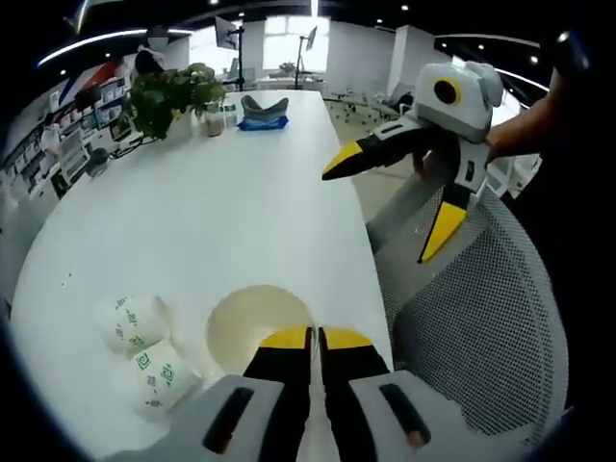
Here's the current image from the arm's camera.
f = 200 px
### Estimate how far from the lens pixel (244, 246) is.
Its depth is about 11.2 inches.

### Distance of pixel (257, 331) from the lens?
Somewhere near 5.0 inches.

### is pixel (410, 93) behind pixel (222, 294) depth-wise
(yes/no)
yes

